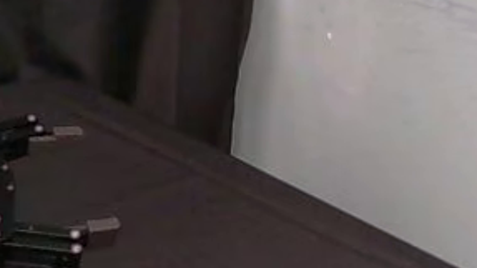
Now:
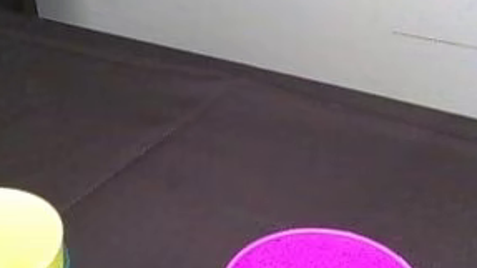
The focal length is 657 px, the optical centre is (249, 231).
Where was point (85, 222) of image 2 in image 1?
out of view
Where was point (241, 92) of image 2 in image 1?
out of view
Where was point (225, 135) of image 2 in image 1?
out of view
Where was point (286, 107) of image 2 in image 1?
out of view
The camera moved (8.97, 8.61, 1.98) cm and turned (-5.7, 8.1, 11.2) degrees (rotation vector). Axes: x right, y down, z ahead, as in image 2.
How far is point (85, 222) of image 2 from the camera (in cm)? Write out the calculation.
Match in image 1: out of view, so can't triangulate
Estimated depth: about 37.2 cm
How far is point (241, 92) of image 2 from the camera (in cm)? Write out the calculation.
Match in image 1: out of view, so can't triangulate
Estimated depth: about 50.5 cm
